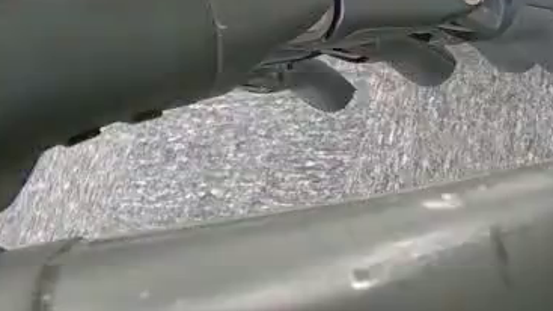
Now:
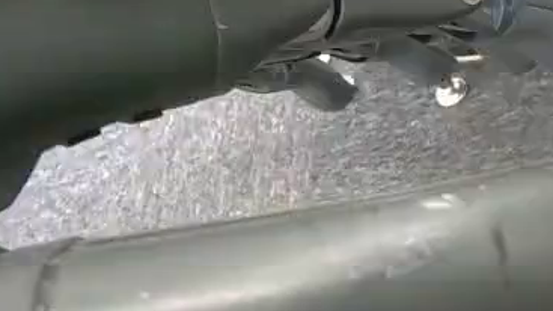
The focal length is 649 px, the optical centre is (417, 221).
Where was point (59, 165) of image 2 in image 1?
out of view
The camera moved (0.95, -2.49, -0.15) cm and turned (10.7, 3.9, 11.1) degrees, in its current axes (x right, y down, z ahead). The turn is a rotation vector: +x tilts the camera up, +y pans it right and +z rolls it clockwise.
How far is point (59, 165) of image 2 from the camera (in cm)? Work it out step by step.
Match in image 1: out of view, so can't triangulate
Estimated depth ≈ 139.2 cm
